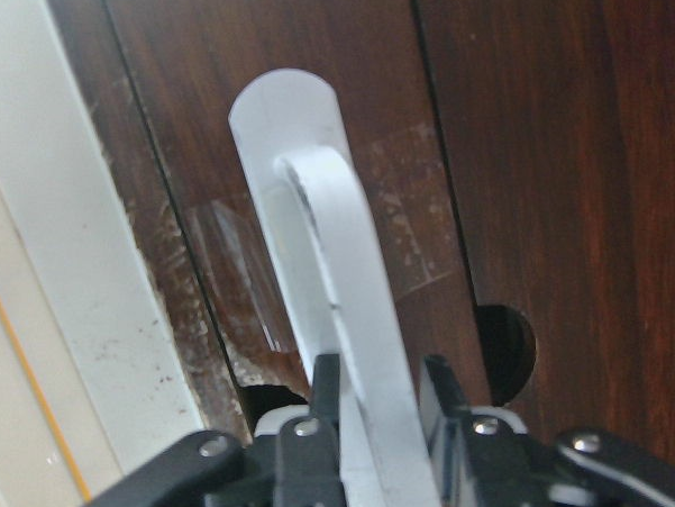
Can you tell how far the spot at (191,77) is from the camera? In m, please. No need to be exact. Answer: 0.15 m.
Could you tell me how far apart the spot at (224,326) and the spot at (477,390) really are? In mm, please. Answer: 93 mm.
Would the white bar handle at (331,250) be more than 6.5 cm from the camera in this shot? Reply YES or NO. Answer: YES.
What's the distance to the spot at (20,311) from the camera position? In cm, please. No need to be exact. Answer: 16 cm.
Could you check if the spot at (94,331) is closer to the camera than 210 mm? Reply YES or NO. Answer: YES.
